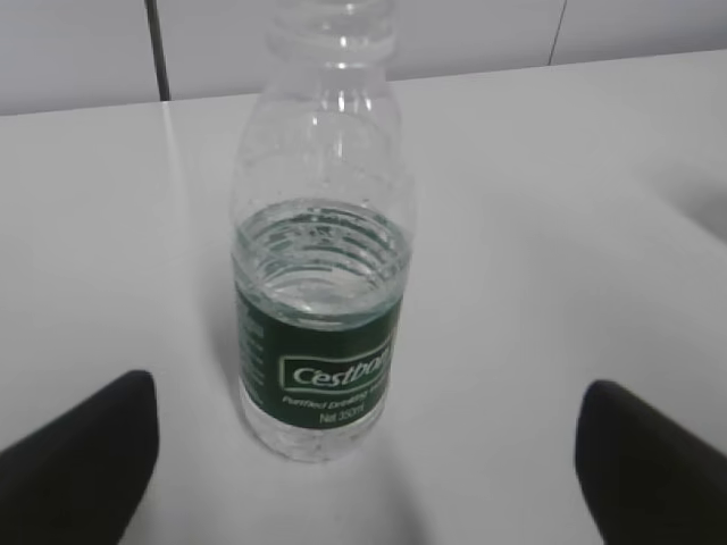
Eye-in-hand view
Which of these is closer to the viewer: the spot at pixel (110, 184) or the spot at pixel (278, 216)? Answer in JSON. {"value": "spot at pixel (278, 216)"}
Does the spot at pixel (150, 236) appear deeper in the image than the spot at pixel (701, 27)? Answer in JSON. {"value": false}
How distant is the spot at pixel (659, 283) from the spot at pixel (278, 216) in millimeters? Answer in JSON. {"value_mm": 249}
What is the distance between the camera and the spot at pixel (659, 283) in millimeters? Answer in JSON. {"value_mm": 324}
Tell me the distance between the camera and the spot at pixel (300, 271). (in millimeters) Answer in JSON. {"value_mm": 166}
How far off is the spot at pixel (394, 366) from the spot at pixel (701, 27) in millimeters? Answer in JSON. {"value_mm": 681}
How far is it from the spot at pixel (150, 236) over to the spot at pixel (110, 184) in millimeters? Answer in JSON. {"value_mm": 64}
